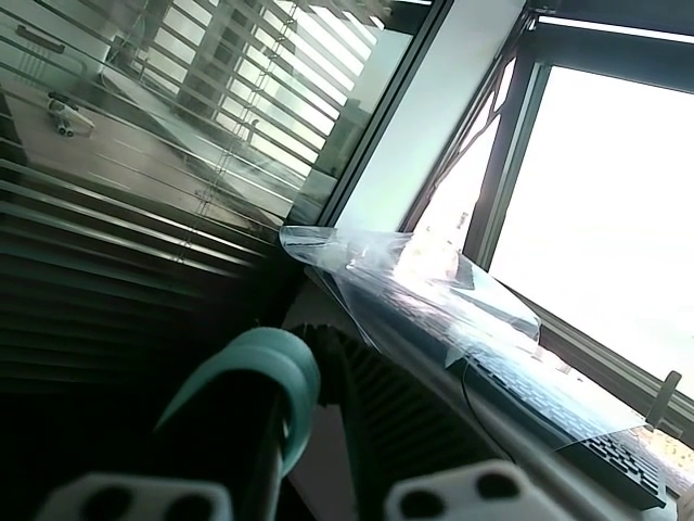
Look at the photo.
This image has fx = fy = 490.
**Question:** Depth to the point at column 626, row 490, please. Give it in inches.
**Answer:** around 18.6 inches

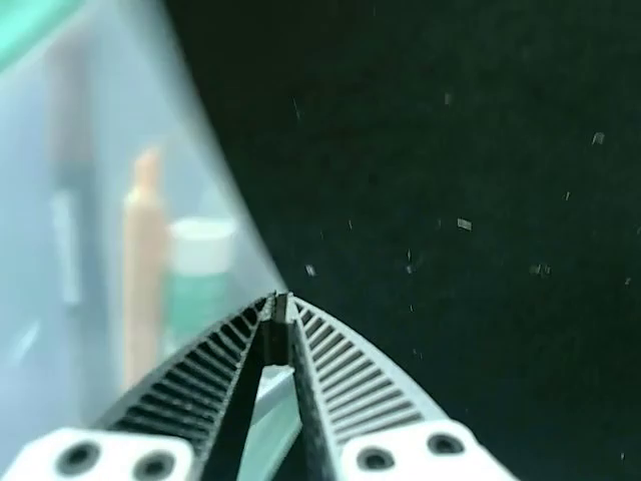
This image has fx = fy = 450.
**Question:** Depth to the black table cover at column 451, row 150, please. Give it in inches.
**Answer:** around 10.5 inches

